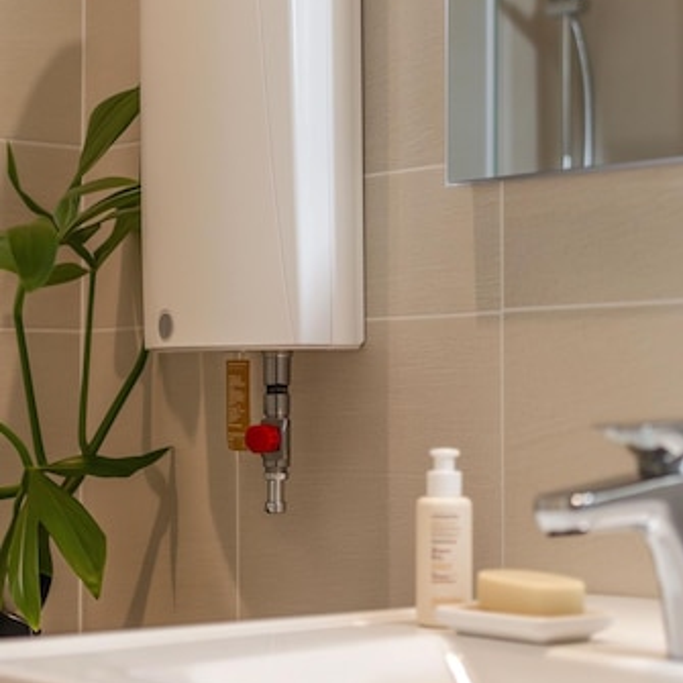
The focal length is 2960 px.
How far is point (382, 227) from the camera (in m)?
2.808
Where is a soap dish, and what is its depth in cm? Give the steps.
Pixel: (522, 624)
Edges: (437, 616), (606, 626)
Size in pixels = √((606 - 437)² + (626 - 616)²) = 169 px
Physical size ≈ 13.3 cm
Depth = focal length × physical size / size in pixels = 2960 × 13.3 / 169 = 232.9 cm
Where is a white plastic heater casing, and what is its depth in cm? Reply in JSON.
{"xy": [251, 37], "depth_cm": 275.1}
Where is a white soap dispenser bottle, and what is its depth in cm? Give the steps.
Pixel: (443, 539)
Edges: (437, 624), (447, 447)
Size in pixels = √((447 - 437)² + (624 - 447)²) = 177 px
Physical size ≈ 14.8 cm
Depth = focal length × physical size / size in pixels = 2960 × 14.8 / 177 = 247.5 cm
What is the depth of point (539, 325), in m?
2.640
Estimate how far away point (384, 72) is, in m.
2.821
